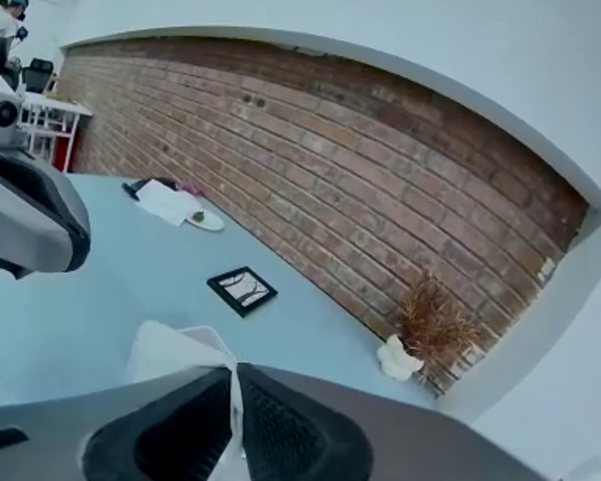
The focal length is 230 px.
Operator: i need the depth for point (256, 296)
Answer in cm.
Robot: Approximately 52.5 cm.
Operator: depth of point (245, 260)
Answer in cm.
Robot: Estimated at 66.1 cm.
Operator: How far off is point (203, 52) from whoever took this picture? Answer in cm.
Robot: Estimated at 90.8 cm.
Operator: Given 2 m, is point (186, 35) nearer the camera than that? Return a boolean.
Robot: True
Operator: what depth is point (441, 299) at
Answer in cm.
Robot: Depth: 51.9 cm.
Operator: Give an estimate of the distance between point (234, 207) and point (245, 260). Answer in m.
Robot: Just about 0.316 m.
